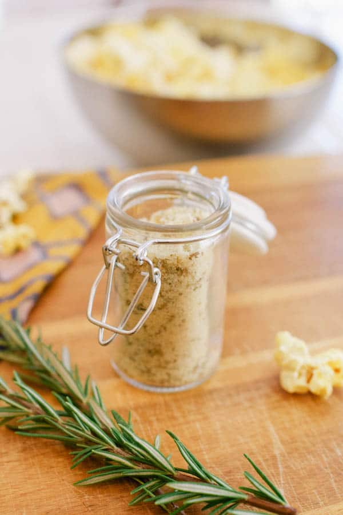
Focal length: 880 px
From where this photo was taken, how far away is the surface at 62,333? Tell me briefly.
Approximately 39.3 cm.
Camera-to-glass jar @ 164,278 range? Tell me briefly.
It's about 34.0 cm away.
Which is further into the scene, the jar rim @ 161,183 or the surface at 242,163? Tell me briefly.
The surface at 242,163 is deeper.
